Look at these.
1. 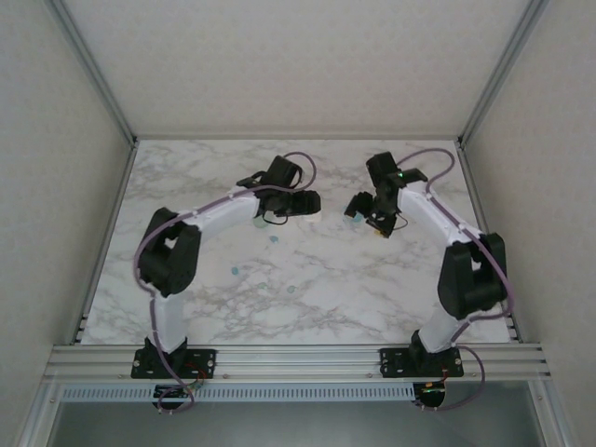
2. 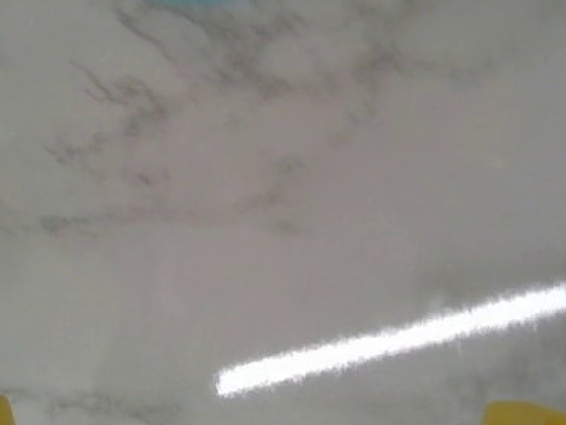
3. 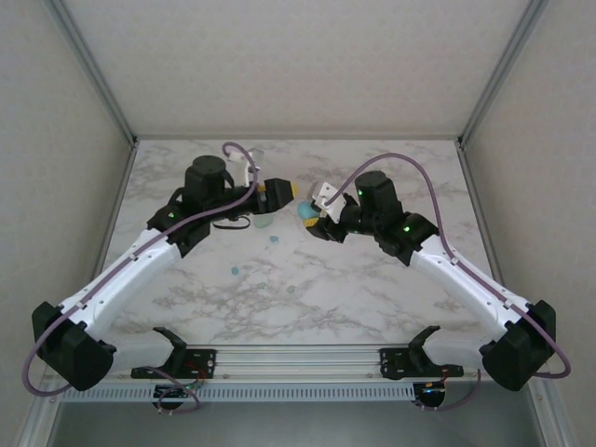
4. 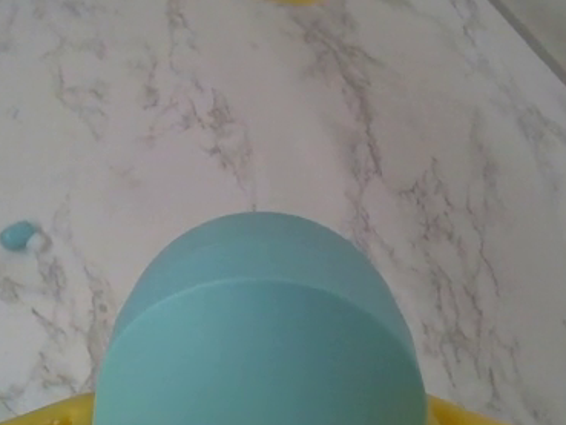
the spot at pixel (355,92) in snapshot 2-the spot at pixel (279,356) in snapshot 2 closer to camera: The spot at pixel (355,92) in snapshot 2
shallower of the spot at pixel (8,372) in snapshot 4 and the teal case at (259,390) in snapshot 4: The teal case at (259,390) in snapshot 4
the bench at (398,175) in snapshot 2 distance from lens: 181 millimeters
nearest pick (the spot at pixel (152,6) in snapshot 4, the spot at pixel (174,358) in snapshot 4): The spot at pixel (174,358) in snapshot 4
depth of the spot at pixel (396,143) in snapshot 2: 178 millimeters
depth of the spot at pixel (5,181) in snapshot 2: 214 millimeters
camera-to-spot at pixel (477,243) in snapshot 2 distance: 184 millimeters
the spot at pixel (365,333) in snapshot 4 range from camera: 67 millimeters
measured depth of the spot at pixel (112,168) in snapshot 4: 421 millimeters
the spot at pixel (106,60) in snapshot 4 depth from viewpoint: 477 millimeters
